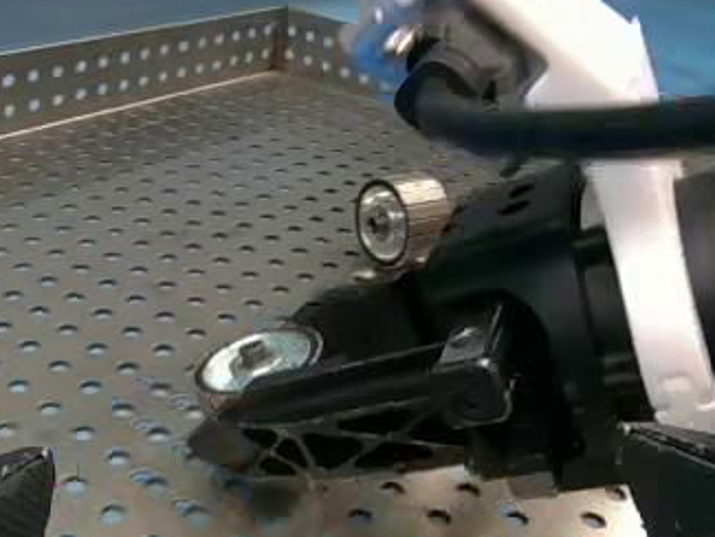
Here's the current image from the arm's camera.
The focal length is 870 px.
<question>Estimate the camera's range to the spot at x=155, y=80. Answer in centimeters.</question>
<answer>approx. 48.3 cm</answer>
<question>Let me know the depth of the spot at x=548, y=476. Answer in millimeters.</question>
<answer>approx. 171 mm</answer>
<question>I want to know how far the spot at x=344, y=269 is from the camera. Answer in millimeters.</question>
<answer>approx. 346 mm</answer>
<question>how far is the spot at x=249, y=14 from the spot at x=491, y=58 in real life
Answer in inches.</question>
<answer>approx. 16.0 in</answer>
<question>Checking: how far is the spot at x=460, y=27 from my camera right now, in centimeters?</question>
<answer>approx. 15.4 cm</answer>
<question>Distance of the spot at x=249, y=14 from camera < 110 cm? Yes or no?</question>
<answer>yes</answer>
